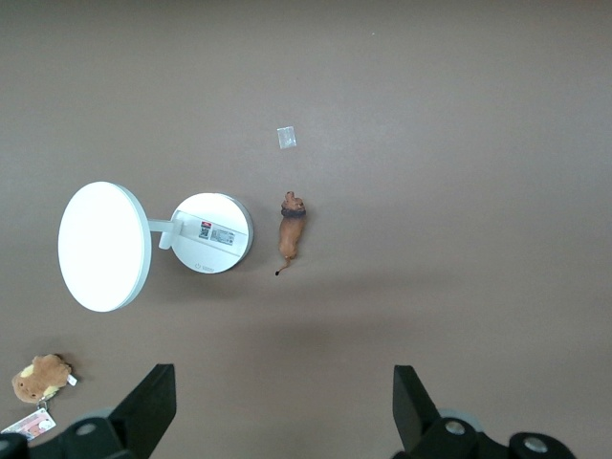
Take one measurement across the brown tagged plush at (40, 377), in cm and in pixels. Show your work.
Actual size ≈ 5.9 cm
Opposite edges: (29, 365), (55, 393)
Apparent size = sqrt((55 - 29)^2 + (393 - 365)^2) = 38 px
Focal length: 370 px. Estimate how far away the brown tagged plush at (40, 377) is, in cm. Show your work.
Depth = focal length * actual size / apparent size = 370 * 5.9 / 38 = 57.4 cm
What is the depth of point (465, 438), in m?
0.099
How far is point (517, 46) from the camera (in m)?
0.523
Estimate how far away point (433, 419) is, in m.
0.113
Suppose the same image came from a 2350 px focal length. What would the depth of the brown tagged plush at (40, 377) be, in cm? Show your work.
Depth = focal length * actual size / apparent size = 2350 * 5.9 / 38 = 364.9 cm
